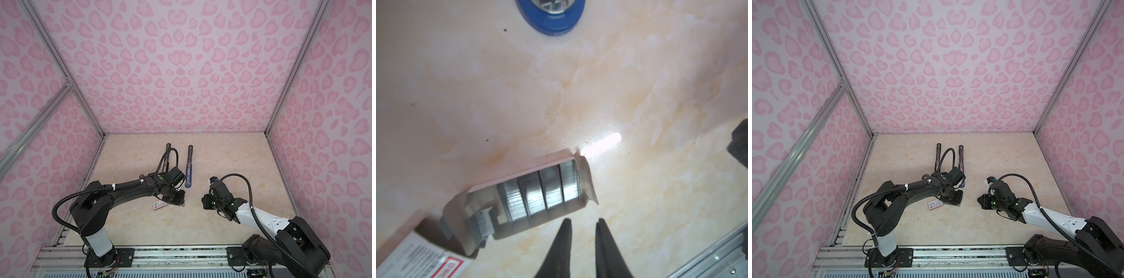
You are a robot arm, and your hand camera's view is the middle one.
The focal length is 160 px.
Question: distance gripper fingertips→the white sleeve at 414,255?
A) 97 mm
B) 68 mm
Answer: A

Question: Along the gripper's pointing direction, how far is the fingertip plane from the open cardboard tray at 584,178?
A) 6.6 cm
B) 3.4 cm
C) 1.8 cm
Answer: B

